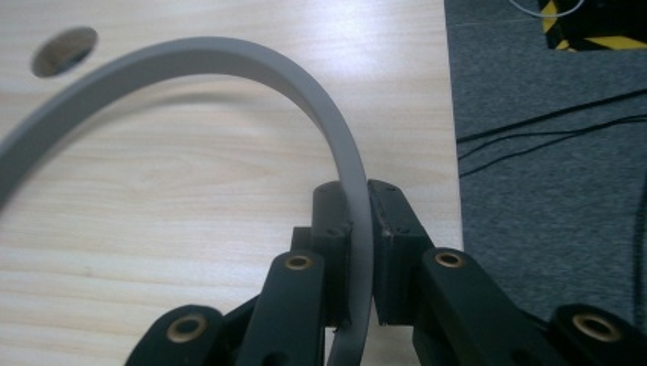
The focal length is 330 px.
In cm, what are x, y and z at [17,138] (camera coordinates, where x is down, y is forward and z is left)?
(-2.4, 17.5, 16.2)

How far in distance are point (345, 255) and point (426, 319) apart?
2.1 centimetres

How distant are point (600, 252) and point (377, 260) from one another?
2.802ft

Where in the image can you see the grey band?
[229,58]

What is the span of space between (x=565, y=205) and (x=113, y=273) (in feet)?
2.904

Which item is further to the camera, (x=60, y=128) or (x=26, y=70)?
(x=26, y=70)

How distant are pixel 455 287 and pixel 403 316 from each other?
0.069ft

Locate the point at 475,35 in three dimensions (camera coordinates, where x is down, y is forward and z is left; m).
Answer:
(-0.454, 1.012, -0.467)

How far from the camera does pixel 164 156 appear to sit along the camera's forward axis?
0.169 metres

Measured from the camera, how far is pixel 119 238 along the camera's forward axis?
0.151 metres

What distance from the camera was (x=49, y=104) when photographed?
177 millimetres

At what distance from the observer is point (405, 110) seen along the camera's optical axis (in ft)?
0.503

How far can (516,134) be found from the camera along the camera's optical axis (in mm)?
845

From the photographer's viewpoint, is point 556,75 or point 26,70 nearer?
point 26,70

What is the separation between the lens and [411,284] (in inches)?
2.95

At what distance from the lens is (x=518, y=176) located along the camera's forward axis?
0.798m

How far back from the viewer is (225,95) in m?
0.180

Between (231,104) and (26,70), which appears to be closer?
(231,104)
